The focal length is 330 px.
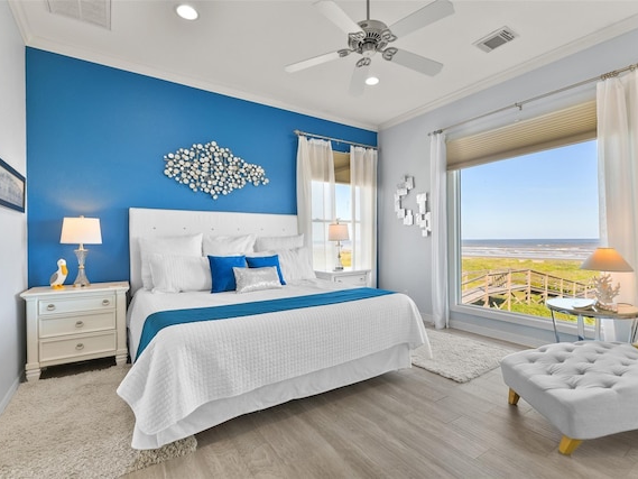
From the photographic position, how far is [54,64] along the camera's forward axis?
120 inches

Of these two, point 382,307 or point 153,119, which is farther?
point 153,119

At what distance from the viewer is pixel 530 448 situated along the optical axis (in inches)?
68.4

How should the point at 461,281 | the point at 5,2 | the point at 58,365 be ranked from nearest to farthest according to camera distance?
the point at 5,2 < the point at 58,365 < the point at 461,281

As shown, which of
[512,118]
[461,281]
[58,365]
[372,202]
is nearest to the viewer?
[58,365]

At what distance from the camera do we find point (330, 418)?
2.08m

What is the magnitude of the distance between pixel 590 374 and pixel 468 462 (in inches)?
33.7

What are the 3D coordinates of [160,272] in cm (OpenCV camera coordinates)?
(-143, 29, 299)

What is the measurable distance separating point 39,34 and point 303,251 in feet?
10.1

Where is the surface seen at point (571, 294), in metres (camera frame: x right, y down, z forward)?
(3.05, 0.66, 3.87)

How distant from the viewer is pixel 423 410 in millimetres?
2162

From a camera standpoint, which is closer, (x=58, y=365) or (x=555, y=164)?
(x=58, y=365)

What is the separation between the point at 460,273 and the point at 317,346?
274cm

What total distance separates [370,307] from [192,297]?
1416mm

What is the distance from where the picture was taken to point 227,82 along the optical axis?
12.4 feet

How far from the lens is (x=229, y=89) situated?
12.8 feet

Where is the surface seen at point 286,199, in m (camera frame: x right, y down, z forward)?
(-0.43, -0.55, 4.42)

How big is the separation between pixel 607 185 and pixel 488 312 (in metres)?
1.75

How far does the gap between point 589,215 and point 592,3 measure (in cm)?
187

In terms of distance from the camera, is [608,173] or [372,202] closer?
[608,173]

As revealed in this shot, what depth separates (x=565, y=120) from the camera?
3104 millimetres

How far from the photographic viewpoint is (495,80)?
3.60 metres

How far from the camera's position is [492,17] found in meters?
2.61
